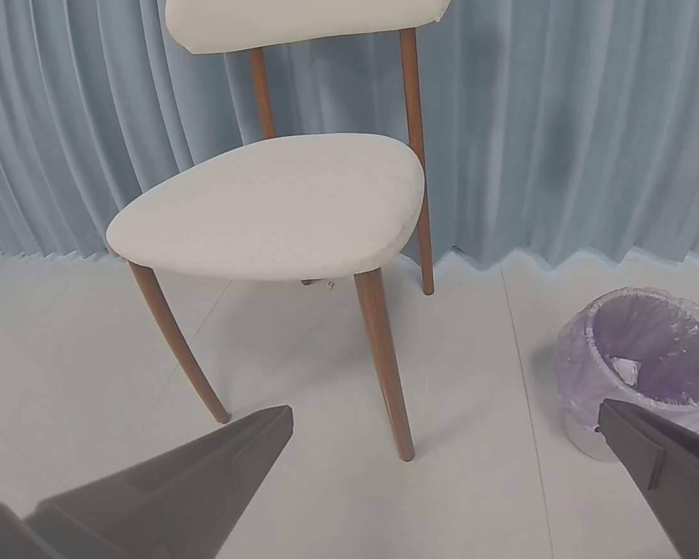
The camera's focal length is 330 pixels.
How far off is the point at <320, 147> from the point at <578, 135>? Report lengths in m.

Roughly 0.551 m.

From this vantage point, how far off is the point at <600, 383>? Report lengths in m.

I'd estimate 0.336 m.

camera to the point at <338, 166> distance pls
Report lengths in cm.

Somewhere near 41.5 cm.

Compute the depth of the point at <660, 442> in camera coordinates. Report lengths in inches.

It's about 2.0 in away.

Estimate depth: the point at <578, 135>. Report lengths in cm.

The point at <578, 135> sits about 55.5 cm away.

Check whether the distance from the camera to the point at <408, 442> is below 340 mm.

no

